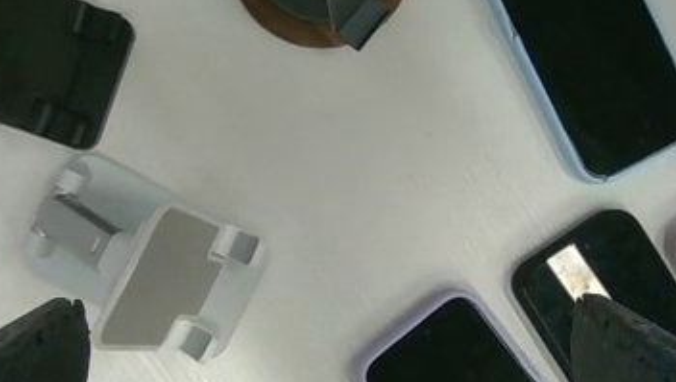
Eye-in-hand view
### The black folding stand @ (8, 37) is how far from the surface at (216, 267)? Give it in cm.
approx. 13.8 cm

### Between the surface at (675, 118) and the black folding stand @ (8, 37), what's closest to the camera?
the black folding stand @ (8, 37)

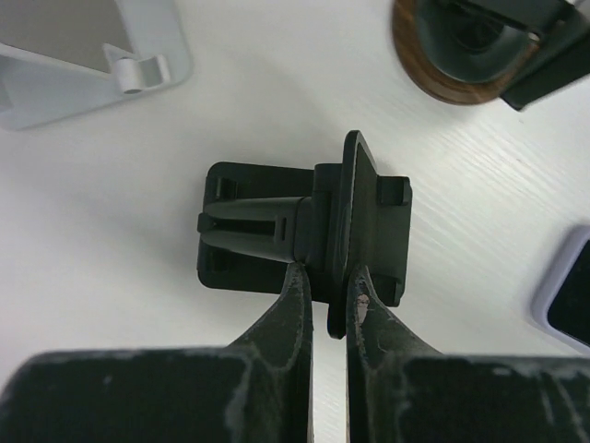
### The surface at (498, 246) is how far from the black stand @ (246, 226)? Give it in cm.
approx. 16.5 cm

### Between the surface at (498, 246) and the black stand @ (246, 226), what's closest to the camera?
the black stand @ (246, 226)

